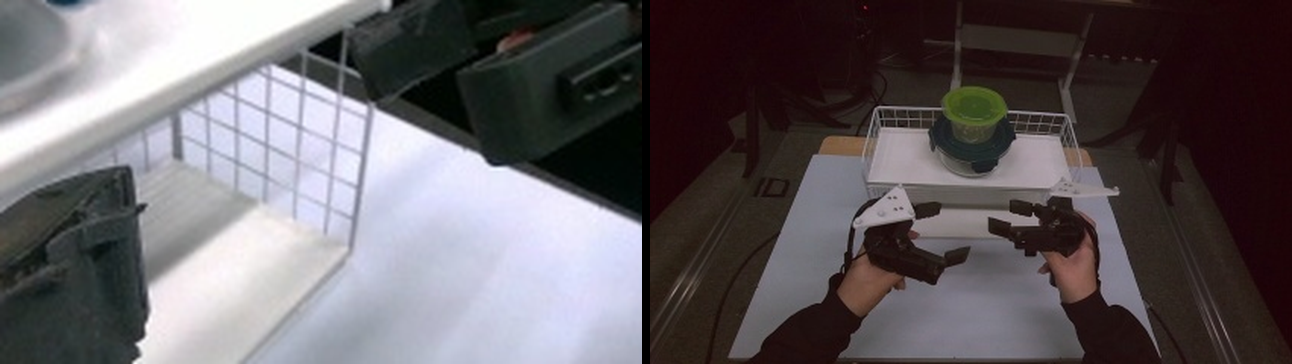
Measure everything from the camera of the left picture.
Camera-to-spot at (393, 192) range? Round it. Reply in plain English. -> From the look of it, the spot at (393, 192) is 52 centimeters from the camera.
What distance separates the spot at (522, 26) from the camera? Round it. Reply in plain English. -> The z-distance from the camera to the spot at (522, 26) is 20 centimeters.
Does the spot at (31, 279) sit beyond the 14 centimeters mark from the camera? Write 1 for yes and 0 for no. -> 0
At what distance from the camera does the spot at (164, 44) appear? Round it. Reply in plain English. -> Along the camera's viewing axis, the spot at (164, 44) is 26 centimeters out.
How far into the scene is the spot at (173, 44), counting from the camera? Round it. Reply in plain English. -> Relative to the camera, the spot at (173, 44) sits at a depth of 26 centimeters.
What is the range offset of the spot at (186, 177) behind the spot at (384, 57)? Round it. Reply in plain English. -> From the viewpoint, the spot at (186, 177) is farther than the spot at (384, 57) by approximately 29 centimeters.
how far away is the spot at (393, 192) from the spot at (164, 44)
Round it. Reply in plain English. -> In the real scene, the spot at (164, 44) and the spot at (393, 192) are separated by 30 centimeters, point to point.
